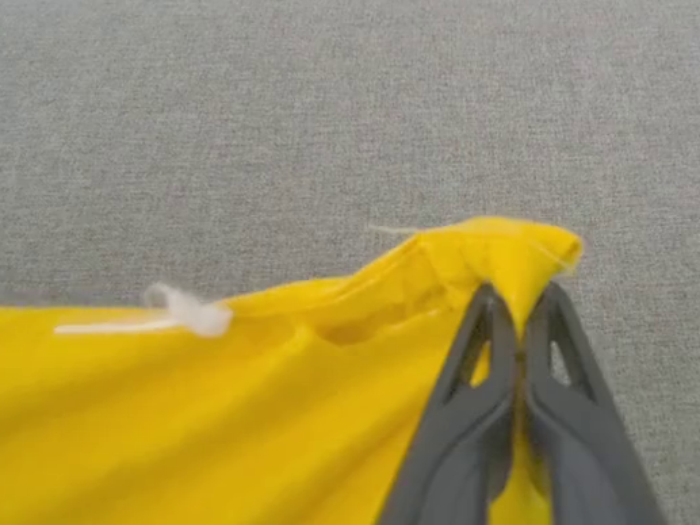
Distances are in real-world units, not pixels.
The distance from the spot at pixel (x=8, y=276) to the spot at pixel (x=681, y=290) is 0.22 meters.
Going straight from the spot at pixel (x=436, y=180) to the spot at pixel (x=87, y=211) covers 0.12 meters.
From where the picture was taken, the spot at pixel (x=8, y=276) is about 0.25 meters away.
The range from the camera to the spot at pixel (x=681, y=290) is 0.21 meters.
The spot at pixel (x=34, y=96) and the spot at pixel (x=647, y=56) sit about 0.25 meters from each other.
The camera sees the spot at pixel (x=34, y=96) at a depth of 0.29 meters.
